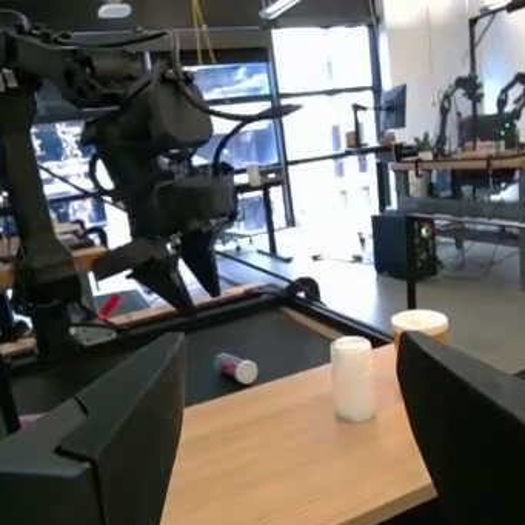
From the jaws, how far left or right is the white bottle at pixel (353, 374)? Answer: Right by 0.072 m.
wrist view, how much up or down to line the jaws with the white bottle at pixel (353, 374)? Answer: Down by 0.173 m.
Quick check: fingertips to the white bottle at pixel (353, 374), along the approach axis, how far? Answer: Approx. 0.272 m.
